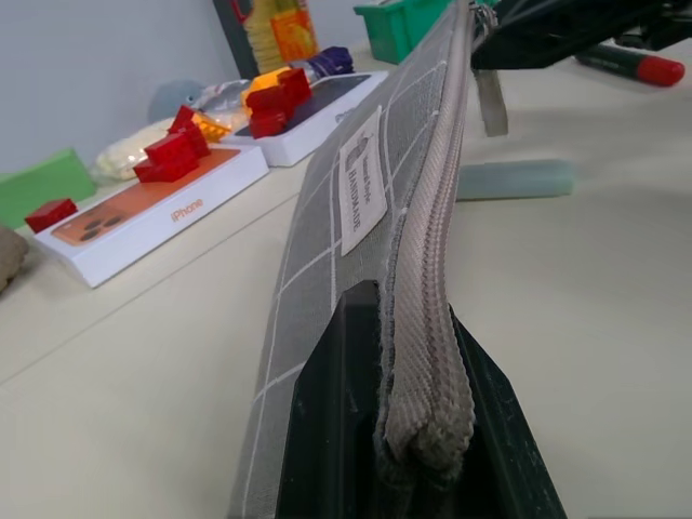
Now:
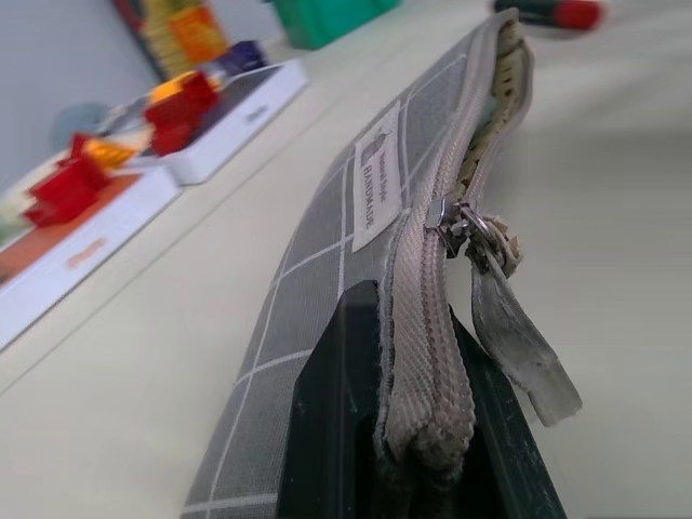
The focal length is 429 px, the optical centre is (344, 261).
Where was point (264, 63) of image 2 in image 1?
[352, 69]
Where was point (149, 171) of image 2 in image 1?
[247, 149]
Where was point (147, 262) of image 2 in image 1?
[239, 225]
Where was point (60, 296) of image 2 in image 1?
[161, 242]
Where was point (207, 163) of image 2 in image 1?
[296, 150]
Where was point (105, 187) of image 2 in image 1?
[206, 156]
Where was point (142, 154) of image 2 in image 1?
[237, 133]
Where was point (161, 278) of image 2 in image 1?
[253, 240]
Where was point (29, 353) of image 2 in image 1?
[136, 282]
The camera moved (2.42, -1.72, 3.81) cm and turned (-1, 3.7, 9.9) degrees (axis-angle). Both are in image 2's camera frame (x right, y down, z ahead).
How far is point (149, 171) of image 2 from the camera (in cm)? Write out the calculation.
In image 1: (247, 149)
Lens distortion: small
With the camera's turn undone = (247, 149) rotated by (1, -3.7, -9.9) degrees = (198, 160)
Shift in x = 198 − 149 = 49 px
Pixels from centre = 198 − 344 = -146 px
Depth = (focal length × move right − pixels from centre × move ahead) / shift = (429 × 2.42 − (-146) × 3.81) / 49 = (1038.18 − (-556.26)) / 49 = 1594.44 / 49 = 32.5 cm
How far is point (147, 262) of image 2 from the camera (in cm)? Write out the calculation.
In image 1: (239, 225)
Lens distortion: small
With the camera's turn undone = (239, 225) rotated by (1, -3.7, -9.9) degrees = (204, 238)
Shift in x = 204 − 147 = 57 px
Pixels from centre = 204 − 344 = -140 px
Depth = (focal length × move right − pixels from centre × move ahead) / shift = (429 × 2.42 − (-140) × 3.81) / 57 = (1038.18 − (-533.4)) / 57 = 1571.58 / 57 = 27.6 cm
